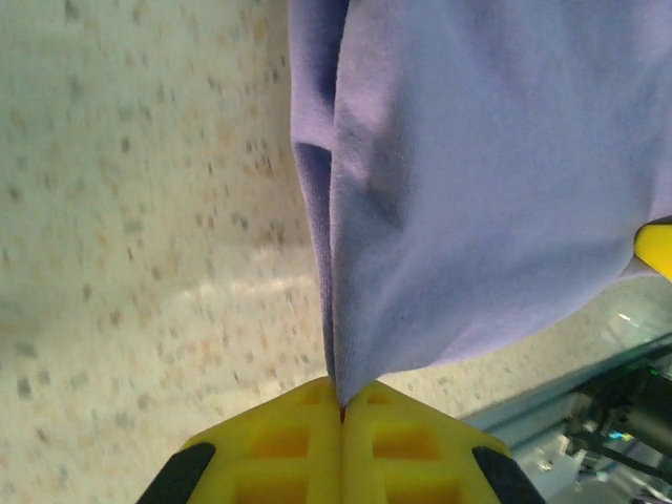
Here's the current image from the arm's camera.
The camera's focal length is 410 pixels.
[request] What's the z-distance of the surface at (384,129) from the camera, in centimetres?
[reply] 10.5cm
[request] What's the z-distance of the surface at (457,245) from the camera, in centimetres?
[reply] 13.6cm
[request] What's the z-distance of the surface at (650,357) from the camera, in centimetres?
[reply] 41.2cm
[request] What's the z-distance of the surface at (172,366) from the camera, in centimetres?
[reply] 12.0cm
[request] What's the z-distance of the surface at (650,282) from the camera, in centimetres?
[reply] 33.8cm
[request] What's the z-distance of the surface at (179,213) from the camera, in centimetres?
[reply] 10.8cm
